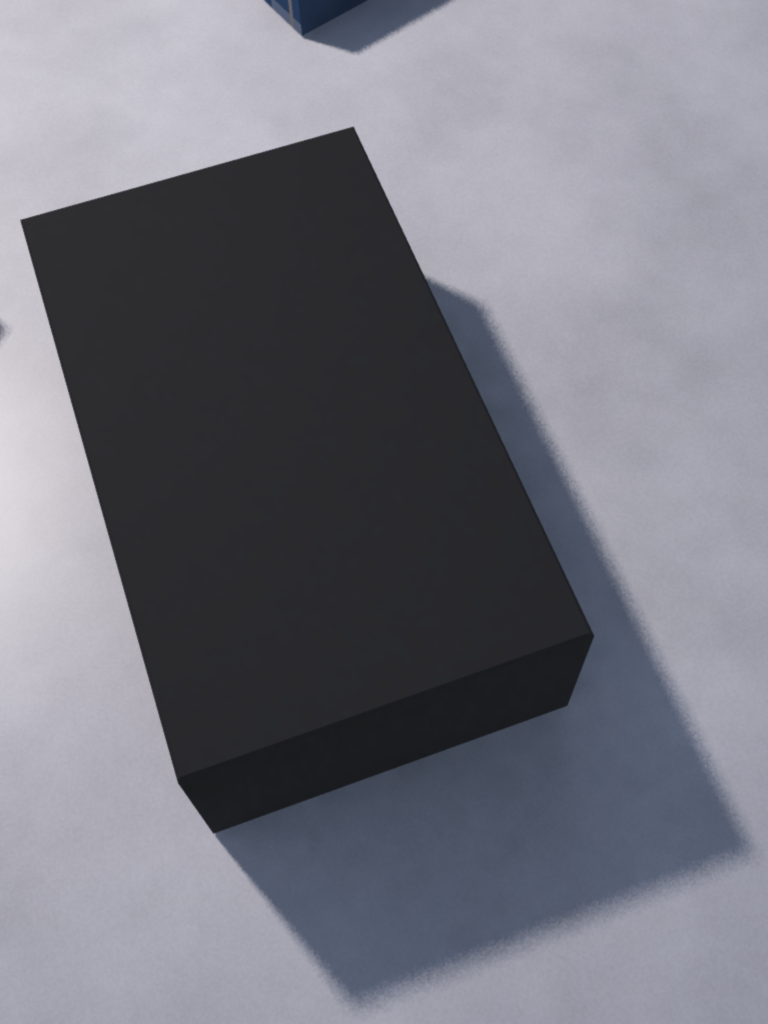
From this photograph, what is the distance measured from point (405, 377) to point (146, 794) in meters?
0.117

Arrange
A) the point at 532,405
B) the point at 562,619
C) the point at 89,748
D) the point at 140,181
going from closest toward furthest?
the point at 562,619 → the point at 89,748 → the point at 532,405 → the point at 140,181

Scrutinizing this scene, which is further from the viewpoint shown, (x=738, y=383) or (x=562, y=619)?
(x=738, y=383)

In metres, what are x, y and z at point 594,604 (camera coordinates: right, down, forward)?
(0.054, 0.024, 0.302)

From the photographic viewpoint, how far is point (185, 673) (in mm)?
244

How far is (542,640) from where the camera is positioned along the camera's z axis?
24.6cm

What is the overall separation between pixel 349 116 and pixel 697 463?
0.162 meters

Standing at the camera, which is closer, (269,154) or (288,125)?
(269,154)

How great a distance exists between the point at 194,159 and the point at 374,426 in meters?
0.151

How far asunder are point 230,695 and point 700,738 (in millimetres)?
118

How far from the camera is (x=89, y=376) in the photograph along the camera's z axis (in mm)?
279

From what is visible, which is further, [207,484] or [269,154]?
[269,154]

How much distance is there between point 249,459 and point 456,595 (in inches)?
2.25

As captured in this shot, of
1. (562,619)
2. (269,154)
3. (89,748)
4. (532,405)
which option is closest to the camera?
(562,619)

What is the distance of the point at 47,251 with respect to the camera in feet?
0.971

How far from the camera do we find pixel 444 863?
0.274m

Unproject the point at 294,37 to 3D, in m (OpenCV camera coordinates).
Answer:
(-0.030, -0.161, 0.399)

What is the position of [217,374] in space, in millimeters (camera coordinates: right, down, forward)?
(-39, -32, 278)

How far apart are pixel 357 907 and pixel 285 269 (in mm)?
154

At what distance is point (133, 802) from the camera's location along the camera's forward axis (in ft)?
0.924

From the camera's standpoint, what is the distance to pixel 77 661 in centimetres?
29.8

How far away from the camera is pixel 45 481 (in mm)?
322

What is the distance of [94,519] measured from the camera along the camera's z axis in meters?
0.317
